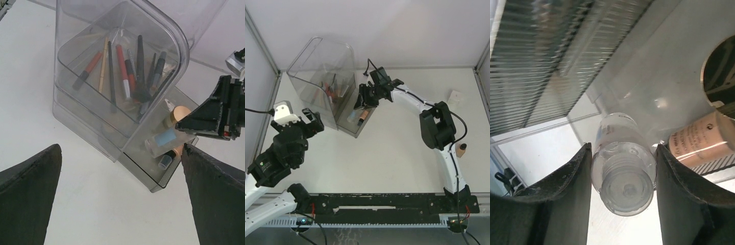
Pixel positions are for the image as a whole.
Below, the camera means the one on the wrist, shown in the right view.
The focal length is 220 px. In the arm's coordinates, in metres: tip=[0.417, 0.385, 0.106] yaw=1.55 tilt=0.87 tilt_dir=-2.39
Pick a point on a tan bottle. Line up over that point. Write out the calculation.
Tan bottle: at (703, 141)
Going straight down, the gripper lands at: (625, 147)
Gap right in the picture ~ 0.034 m
Gap up in the picture ~ -0.003 m
Picture right, in the arm's axes = (cos(yaw), sin(yaw)) = (cos(1.55), sin(1.55)) = (0.021, 1.000)
Picture up, in the arm's axes = (-sin(yaw), cos(yaw)) = (-1.000, 0.021)
Move = gap right * picture right + gap up * picture up = 0.034 * (0.021, 1.000) + (-0.003) * (-1.000, 0.021) = (0.004, 0.034) m
New position = tip + move = (0.417, 0.385) + (0.004, 0.034) = (0.421, 0.419) m
Length of the move = sqrt(0.004**2 + 0.034**2) = 0.034 m
Lined up to begin with (within 0.02 m)? 0.034 >= 0.02, so no
